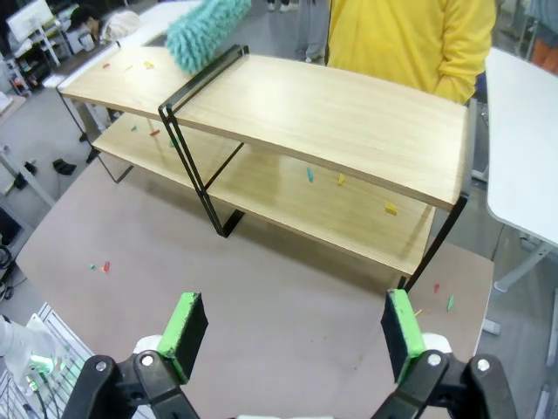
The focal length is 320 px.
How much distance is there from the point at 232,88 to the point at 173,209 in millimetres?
414

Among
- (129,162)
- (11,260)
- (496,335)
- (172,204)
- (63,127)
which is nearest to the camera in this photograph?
(129,162)

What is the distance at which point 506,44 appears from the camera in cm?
246.3

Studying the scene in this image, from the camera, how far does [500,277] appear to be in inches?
51.55

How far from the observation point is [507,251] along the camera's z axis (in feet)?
4.556

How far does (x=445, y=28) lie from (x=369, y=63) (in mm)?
196

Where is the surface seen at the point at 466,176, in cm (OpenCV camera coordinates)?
(21.4, -4.5, 31.7)

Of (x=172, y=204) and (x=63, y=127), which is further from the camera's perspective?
(x=63, y=127)

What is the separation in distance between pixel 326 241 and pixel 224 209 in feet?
1.109

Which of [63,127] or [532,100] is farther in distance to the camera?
[63,127]

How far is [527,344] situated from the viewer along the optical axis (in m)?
1.137

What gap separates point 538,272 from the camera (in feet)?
4.378

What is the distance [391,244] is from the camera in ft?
1.580

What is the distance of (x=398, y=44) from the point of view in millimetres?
552

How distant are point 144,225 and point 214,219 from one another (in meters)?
0.236

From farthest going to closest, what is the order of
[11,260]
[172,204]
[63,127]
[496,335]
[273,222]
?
[63,127]
[11,260]
[496,335]
[172,204]
[273,222]

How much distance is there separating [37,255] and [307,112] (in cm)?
85.8

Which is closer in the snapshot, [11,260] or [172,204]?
[172,204]

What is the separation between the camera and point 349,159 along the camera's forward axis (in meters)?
0.353

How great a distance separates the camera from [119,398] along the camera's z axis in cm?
8.9

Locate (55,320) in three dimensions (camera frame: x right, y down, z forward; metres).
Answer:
(-0.703, 0.329, 0.769)

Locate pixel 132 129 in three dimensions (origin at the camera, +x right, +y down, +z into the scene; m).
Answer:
(-0.380, -0.221, 0.729)

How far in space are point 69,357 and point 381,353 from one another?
821mm
